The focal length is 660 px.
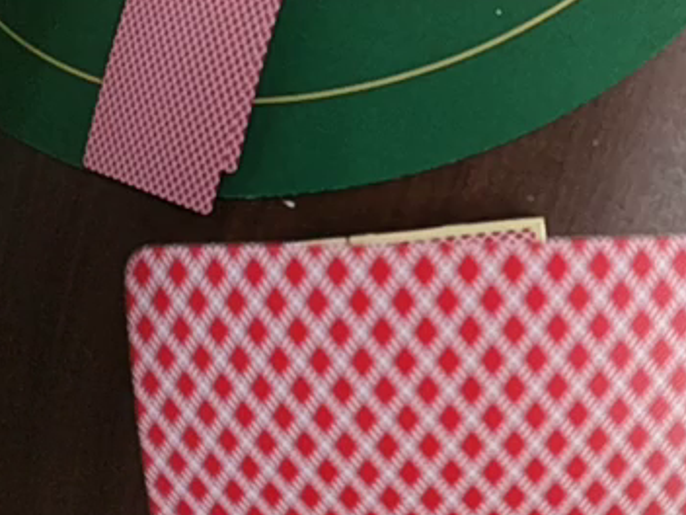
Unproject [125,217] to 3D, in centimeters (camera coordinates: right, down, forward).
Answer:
(-8.9, -1.5, 25.9)

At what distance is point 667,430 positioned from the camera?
5.4 cm

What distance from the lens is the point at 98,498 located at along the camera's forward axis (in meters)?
0.274

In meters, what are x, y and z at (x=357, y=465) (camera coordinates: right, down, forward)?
(0.001, 0.020, 0.060)

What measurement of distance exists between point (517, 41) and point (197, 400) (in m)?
0.206

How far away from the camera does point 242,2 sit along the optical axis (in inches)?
8.98

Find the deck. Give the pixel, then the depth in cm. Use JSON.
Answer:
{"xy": [451, 445], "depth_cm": 5.8}

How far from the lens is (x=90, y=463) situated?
273 millimetres

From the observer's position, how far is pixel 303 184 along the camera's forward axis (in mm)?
245

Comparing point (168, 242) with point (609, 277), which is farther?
point (168, 242)

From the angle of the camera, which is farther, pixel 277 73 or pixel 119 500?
pixel 119 500

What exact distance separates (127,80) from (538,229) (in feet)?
0.548

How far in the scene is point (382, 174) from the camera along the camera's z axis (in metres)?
0.240

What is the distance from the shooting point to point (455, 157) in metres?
0.236

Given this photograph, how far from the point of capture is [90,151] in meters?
0.255

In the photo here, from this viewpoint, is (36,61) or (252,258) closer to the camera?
(252,258)

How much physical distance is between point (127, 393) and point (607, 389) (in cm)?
24.5

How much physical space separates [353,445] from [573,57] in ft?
0.681
